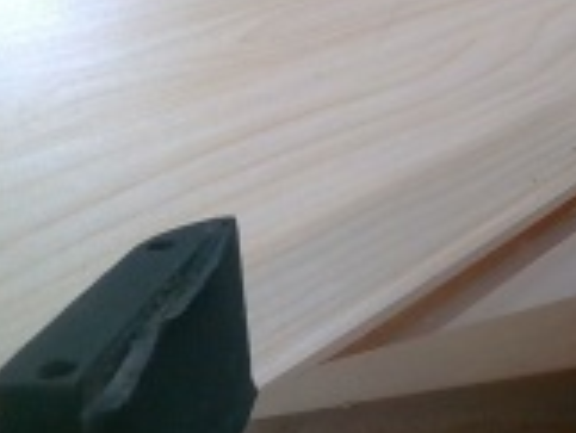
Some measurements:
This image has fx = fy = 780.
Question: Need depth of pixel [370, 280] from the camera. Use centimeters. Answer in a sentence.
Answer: From the lens, pixel [370, 280] is about 27.8 centimeters away.

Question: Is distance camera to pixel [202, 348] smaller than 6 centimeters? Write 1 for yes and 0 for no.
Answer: 0

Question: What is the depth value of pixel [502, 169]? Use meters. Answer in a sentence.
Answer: The range from the camera to pixel [502, 169] is 0.326 meters.

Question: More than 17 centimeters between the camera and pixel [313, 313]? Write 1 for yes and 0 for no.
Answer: 1

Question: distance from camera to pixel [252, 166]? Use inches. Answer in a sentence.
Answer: In this image, the depth of pixel [252, 166] is roughly 12.0 inches.

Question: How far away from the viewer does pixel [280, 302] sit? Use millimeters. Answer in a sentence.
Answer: The depth of pixel [280, 302] is 267 millimeters.

